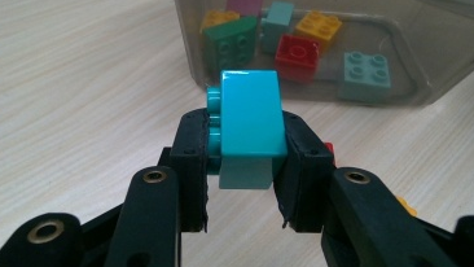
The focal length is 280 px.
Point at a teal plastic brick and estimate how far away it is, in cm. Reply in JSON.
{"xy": [275, 23], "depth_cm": 16.3}
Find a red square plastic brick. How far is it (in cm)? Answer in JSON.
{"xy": [298, 52], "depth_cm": 18.0}
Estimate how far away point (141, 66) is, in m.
0.253
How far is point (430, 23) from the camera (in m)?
0.153
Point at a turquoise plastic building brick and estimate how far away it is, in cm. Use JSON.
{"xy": [244, 103], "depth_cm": 9.5}
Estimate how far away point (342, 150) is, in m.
0.197
